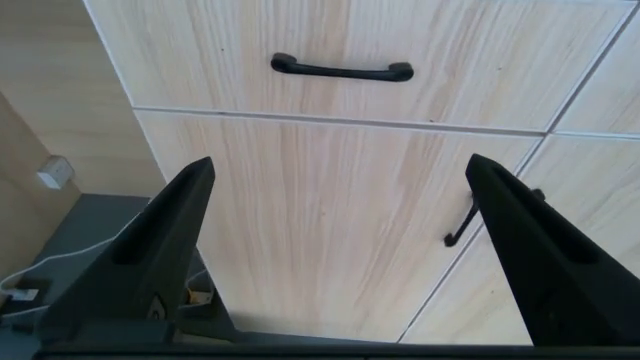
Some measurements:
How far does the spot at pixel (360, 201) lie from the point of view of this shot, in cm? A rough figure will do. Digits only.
50

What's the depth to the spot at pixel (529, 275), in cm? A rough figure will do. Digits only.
9

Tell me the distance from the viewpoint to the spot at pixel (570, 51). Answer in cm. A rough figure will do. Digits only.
32

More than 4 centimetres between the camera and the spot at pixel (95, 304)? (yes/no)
Yes

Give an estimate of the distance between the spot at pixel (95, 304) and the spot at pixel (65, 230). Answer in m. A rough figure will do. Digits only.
1.41

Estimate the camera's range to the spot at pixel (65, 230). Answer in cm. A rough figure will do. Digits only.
117

